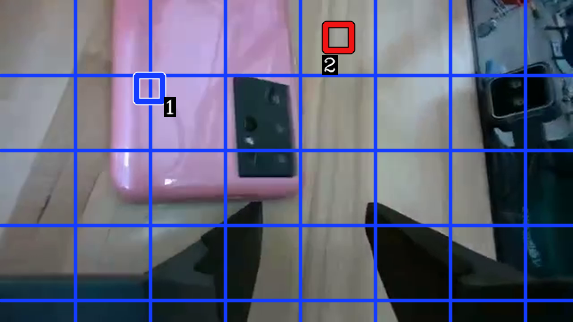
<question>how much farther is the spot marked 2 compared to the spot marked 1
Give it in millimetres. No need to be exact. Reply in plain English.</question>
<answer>Behind the spot marked 1, at a greater camera distance, sits the spot marked 2, by 95 mm.</answer>
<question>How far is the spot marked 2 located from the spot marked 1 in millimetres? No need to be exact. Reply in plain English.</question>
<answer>A straight line from the spot marked 2 to the spot marked 1 would be 139 mm long.</answer>
